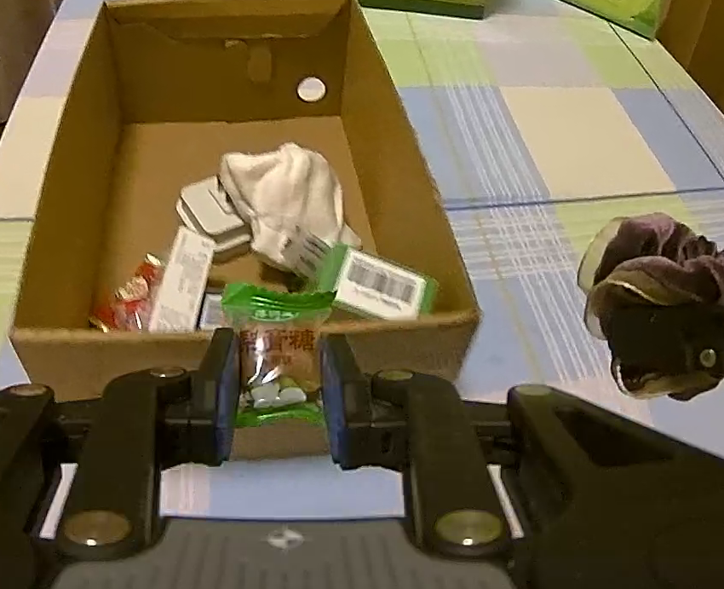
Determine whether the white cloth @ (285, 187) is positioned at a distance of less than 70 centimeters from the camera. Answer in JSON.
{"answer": true}
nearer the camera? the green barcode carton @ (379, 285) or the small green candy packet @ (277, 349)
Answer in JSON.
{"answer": "small green candy packet"}
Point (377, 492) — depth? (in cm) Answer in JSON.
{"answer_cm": 36.4}
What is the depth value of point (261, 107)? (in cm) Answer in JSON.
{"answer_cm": 55.7}
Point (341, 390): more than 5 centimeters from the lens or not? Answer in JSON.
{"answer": true}
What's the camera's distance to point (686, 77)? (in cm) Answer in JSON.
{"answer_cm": 71.7}
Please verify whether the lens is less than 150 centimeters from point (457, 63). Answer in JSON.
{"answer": true}
